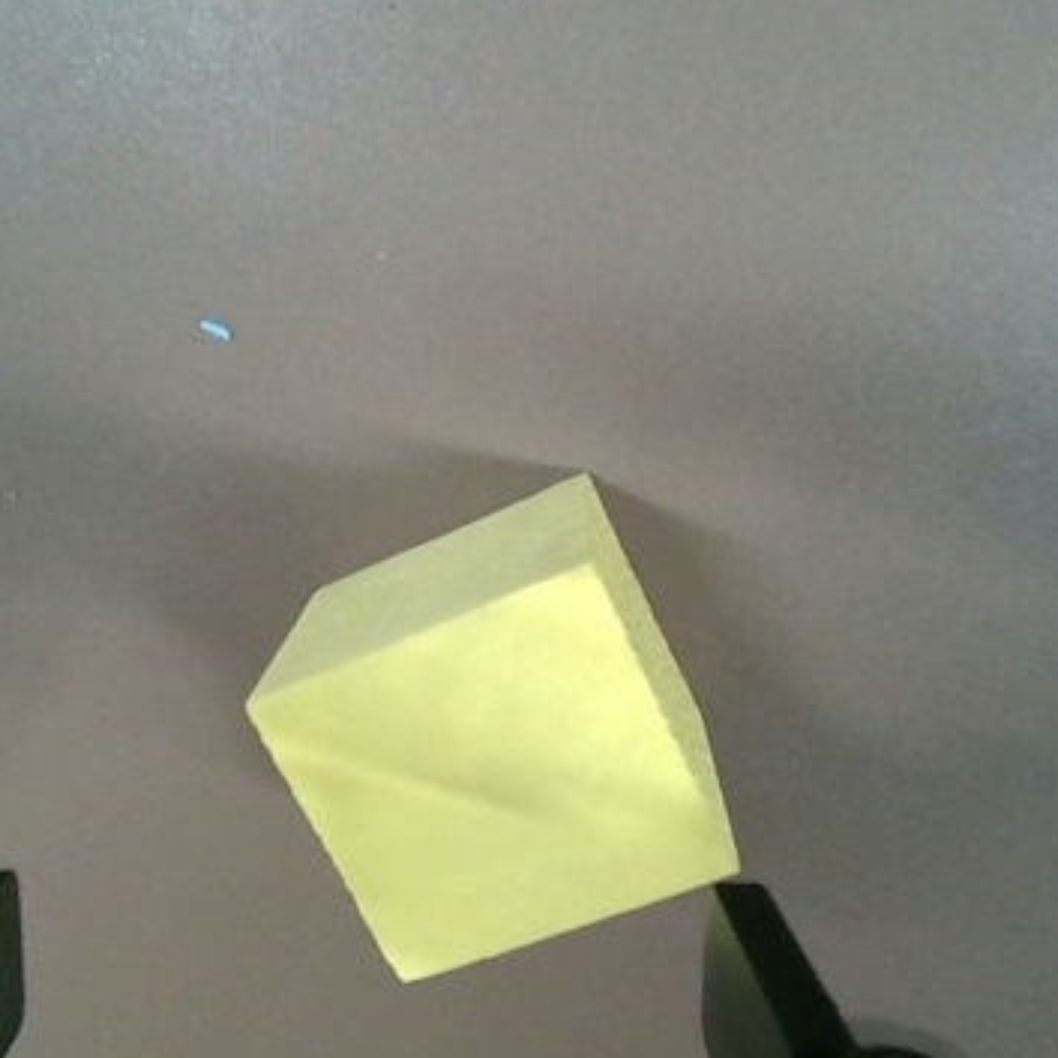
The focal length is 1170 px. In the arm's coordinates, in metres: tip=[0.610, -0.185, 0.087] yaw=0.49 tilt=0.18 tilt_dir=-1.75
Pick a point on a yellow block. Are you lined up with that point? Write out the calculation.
Yellow block: pixel (478, 714)
Going straight down, the gripper lands at: (399, 820)
Error right in the image ≈ 0.013 m
Error up in the image ≈ 0.020 m
Image right, in the arm's axes = (cos(yaw), sin(yaw)) = (cos(0.49), sin(0.49)) = (0.882, 0.471)
Image up, in the arm's axes = (-sin(yaw), cos(yaw)) = (-0.471, 0.882)
Move = error right × image right + error up × image up = 0.013 × (0.882, 0.471) + 0.020 × (-0.471, 0.882) = (0.002, 0.024) m
Target = tip + move = (0.610, -0.185) + (0.002, 0.024) = (0.612, -0.161) m
Length of the move = √(0.002² + 0.024²) = 0.024 m
Lined up (within 0.02 m)? 0.024 ≥ 0.02, so no
